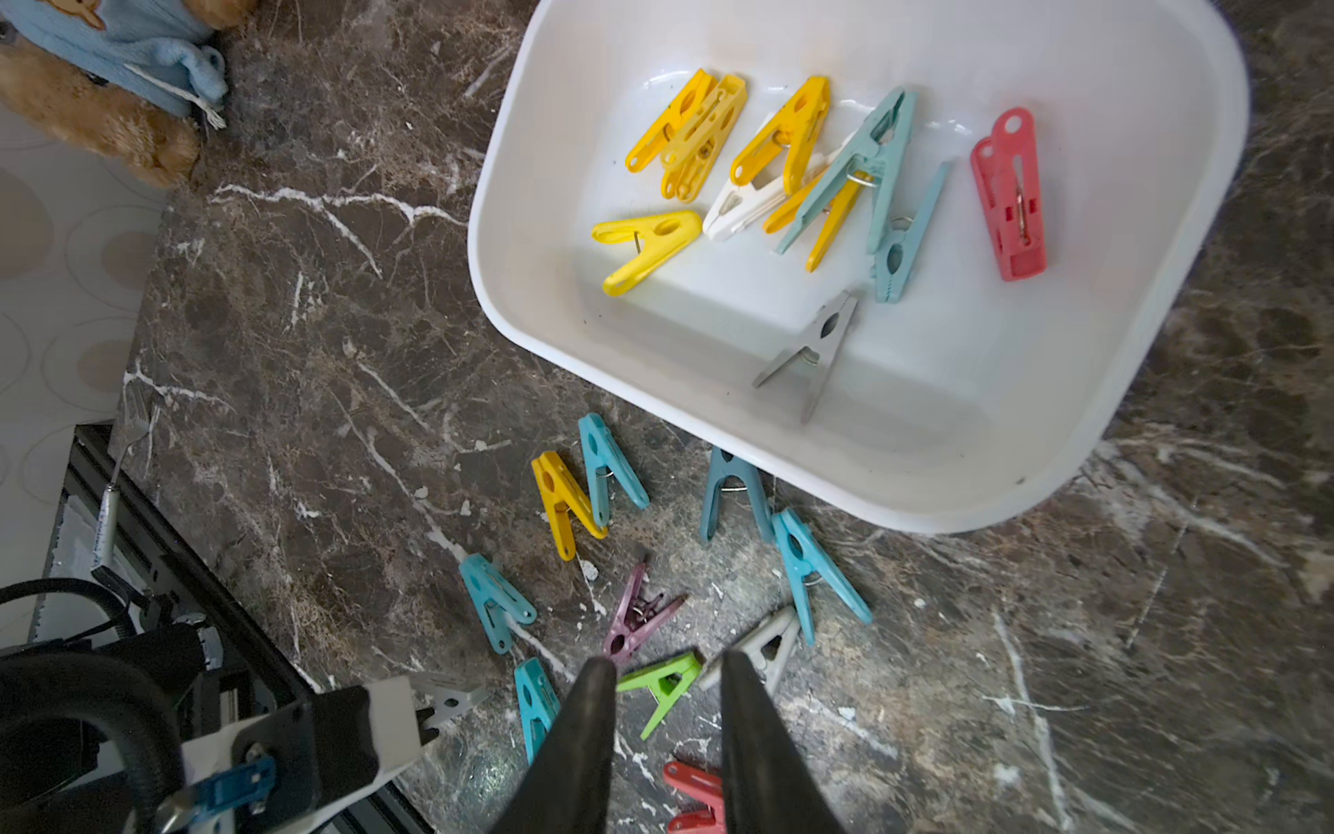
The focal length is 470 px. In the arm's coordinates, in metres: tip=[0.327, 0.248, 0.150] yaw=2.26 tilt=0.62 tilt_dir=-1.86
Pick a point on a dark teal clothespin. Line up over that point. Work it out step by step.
Dark teal clothespin: pixel (808, 560)
Going straight down, the gripper lands at: (770, 546)
Error right in the image ≈ 0.015 m
Error up in the image ≈ -0.005 m
Image right, in the arm's axes = (cos(yaw), sin(yaw)) = (cos(2.26), sin(2.26)) = (-0.636, 0.772)
Image up, in the arm's axes = (-sin(yaw), cos(yaw)) = (-0.772, -0.636)
Move = error right · image right + error up · image up = 0.015 · (-0.636, 0.772) + (-0.005) · (-0.772, -0.636) = (-0.006, 0.015) m
New position = tip + move = (0.327, 0.248) + (-0.006, 0.015) = (0.321, 0.263) m
Distance to move = √((-0.006)² + 0.015²) = 0.016 m
Lined up to begin with (within 0.02 m)? 0.016 < 0.02, so yes
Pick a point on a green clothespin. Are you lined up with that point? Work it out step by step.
Green clothespin: pixel (669, 675)
Going straight down, the gripper lands at: (770, 546)
Error right in the image ≈ -0.056 m
Error up in the image ≈ -0.071 m
Image right, in the arm's axes = (cos(yaw), sin(yaw)) = (cos(2.26), sin(2.26)) = (-0.636, 0.772)
Image up, in the arm's axes = (-sin(yaw), cos(yaw)) = (-0.772, -0.636)
Move = error right · image right + error up · image up = -0.056 · (-0.636, 0.772) + (-0.071) · (-0.772, -0.636) = (0.090, 0.002) m
New position = tip + move = (0.327, 0.248) + (0.090, 0.002) = (0.417, 0.250) m
Distance to move = √(0.090² + 0.002²) = 0.090 m
Lined up (within 0.02 m)? 0.090 ≥ 0.02, so no
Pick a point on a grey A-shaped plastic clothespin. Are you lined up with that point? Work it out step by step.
Grey A-shaped plastic clothespin: pixel (817, 345)
Going straight down, the gripper lands at: (770, 546)
Error right in the image ≈ 0.021 m
Error up in the image ≈ 0.084 m
Image right, in the arm's axes = (cos(yaw), sin(yaw)) = (cos(2.26), sin(2.26)) = (-0.636, 0.772)
Image up, in the arm's axes = (-sin(yaw), cos(yaw)) = (-0.772, -0.636)
Move = error right · image right + error up · image up = 0.021 · (-0.636, 0.772) + 0.084 · (-0.772, -0.636) = (-0.078, -0.037) m
New position = tip + move = (0.327, 0.248) + (-0.078, -0.037) = (0.249, 0.211) m
Distance to move = √((-0.078)² + (-0.037)²) = 0.086 m
Lined up (within 0.02 m)? 0.086 ≥ 0.02, so no
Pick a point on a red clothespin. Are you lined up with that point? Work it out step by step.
Red clothespin: pixel (1007, 151)
Going straight down, the gripper lands at: (770, 546)
Error right in the image ≈ 0.088 m
Error up in the image ≈ 0.143 m
Image right, in the arm's axes = (cos(yaw), sin(yaw)) = (cos(2.26), sin(2.26)) = (-0.636, 0.772)
Image up, in the arm's axes = (-sin(yaw), cos(yaw)) = (-0.772, -0.636)
Move = error right · image right + error up · image up = 0.088 · (-0.636, 0.772) + 0.143 · (-0.772, -0.636) = (-0.166, -0.023) m
New position = tip + move = (0.327, 0.248) + (-0.166, -0.023) = (0.161, 0.225) m
Distance to move = √((-0.166)² + (-0.023)²) = 0.168 m
Lined up (within 0.02 m)? 0.168 ≥ 0.02, so no
